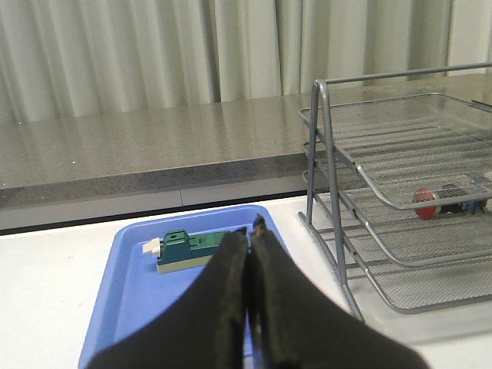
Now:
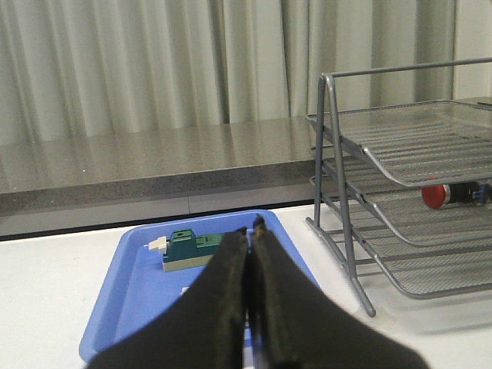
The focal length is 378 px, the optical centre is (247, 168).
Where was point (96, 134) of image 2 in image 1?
[84, 114]
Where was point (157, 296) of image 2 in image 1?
[153, 301]
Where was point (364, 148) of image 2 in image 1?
[357, 166]
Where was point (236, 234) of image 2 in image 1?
on the gripper
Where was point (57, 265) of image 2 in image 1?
[52, 265]
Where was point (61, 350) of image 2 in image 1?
[61, 360]
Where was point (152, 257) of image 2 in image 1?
[145, 258]
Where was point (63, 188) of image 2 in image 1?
[54, 183]
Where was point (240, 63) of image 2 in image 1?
[231, 40]
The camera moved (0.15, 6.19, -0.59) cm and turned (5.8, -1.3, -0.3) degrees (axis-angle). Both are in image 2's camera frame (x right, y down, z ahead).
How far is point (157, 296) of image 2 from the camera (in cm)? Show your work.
Match in image 1: (153, 301)
Lens distortion: small
Without the rotation = (153, 301) rotated by (-5.8, 1.3, 0.3) degrees = (157, 344)
Parallax in y = 344 - 296 = 48 px
Pixels from centre = 344 - 168 = 176 px
Depth = (focal length · move down - pixels from centre · move ahead) / parallax = (378 · 6.19 - 176 · (-0.59)) / 48 = (2339.82 - (-103.84)) / 48 = 2443.66 / 48 = 50.9 cm
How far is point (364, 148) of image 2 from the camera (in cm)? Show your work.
Match in image 1: (357, 166)
Lens distortion: small
Without the rotation = (357, 166) rotated by (-5.8, 1.3, 0.3) degrees = (367, 205)
Parallax in y = 205 - 148 = 57 px
Pixels from centre = 205 - 168 = 37 px
Depth = (focal length · move down - pixels from centre · move ahead) / parallax = (378 · 6.19 - 37 · (-0.59)) / 57 = (2339.82 - (-21.83)) / 57 = 2361.65 / 57 = 41.4 cm
